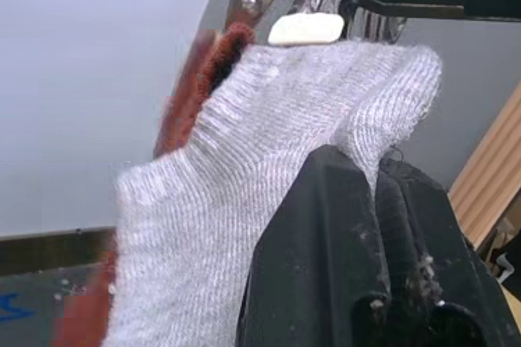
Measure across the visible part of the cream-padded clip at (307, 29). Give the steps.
Actual span ≈ 1.8 cm
Endpoints: (271, 29), (342, 29)
Span in the image = 342 − 271 = 71 px
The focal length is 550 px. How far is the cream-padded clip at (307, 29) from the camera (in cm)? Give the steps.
Distance from the camera = focal length × actual span / span in the image = 550 × 1.8 / 71 = 13.9 cm
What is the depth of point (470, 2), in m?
0.135
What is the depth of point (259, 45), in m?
0.147
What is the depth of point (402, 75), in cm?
11.5
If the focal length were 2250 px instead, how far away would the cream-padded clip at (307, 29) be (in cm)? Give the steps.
Distance from the camera = focal length × actual span / span in the image = 2250 × 1.8 / 71 = 57.0 cm
